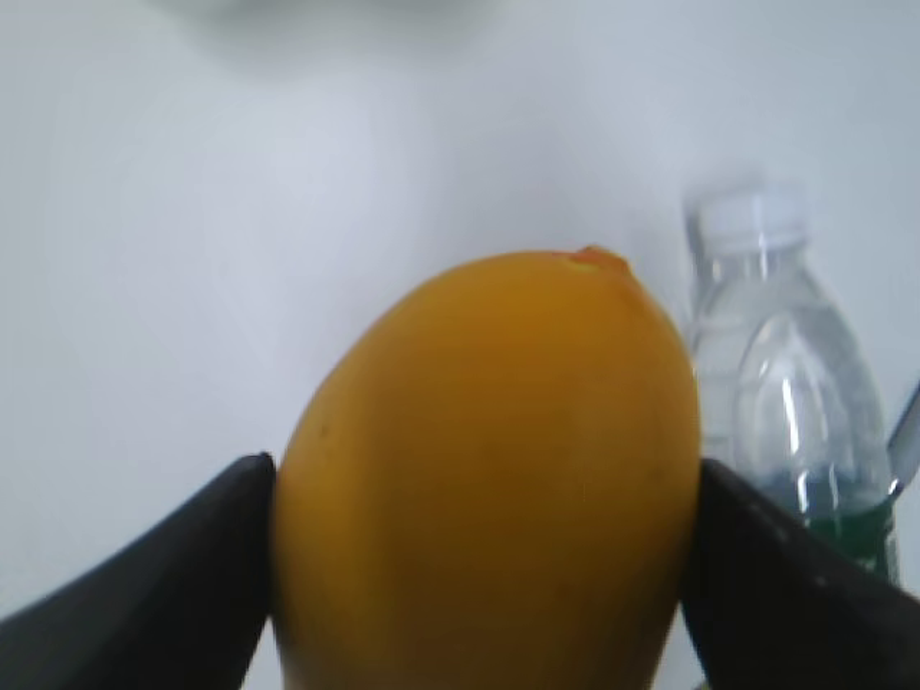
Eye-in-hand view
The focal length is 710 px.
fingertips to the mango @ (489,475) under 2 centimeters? no
